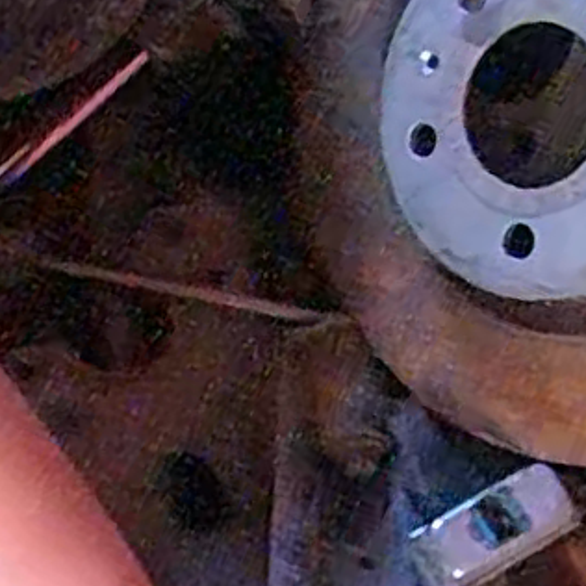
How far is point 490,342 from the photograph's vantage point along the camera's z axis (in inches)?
18.70

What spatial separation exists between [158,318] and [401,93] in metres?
0.193

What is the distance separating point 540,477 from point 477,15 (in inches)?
7.95

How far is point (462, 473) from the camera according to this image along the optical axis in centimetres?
47.4

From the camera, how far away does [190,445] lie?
537 mm

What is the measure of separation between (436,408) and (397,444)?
0.026 metres

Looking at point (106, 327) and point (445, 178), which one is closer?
point (445, 178)

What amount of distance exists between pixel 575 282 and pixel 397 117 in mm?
114

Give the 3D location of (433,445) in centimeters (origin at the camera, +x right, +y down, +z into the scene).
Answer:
(6.6, 7.2, 48.7)

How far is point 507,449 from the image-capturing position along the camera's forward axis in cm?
46.5

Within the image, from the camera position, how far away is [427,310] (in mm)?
501

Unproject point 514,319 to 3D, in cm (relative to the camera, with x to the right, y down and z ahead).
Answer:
(10.2, 1.2, 46.9)

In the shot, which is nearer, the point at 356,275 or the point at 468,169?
the point at 468,169

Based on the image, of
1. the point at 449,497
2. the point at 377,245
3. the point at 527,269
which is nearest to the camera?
the point at 527,269

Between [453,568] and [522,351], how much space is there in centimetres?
10.0

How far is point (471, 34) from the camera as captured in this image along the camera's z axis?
43.3 centimetres

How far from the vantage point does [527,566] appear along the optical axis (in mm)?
470

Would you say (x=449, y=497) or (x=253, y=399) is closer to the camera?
(x=449, y=497)

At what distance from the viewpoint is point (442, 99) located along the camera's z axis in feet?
1.463

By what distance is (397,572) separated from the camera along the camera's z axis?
469mm

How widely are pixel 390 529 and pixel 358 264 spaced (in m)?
0.134

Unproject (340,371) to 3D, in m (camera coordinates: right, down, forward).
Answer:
(0.024, 0.040, 0.525)

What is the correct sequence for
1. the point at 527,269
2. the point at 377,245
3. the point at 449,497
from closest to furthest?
the point at 527,269 → the point at 449,497 → the point at 377,245
